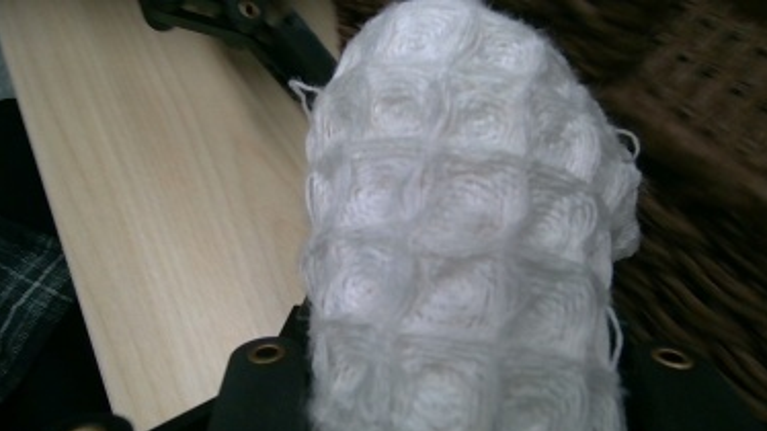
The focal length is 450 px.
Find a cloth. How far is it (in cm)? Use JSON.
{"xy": [466, 278], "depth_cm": 6.4}
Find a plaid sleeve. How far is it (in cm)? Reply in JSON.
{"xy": [3, 286], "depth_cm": 20.6}
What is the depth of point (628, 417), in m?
0.068
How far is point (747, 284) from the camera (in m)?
0.085
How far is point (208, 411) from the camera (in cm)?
7.2
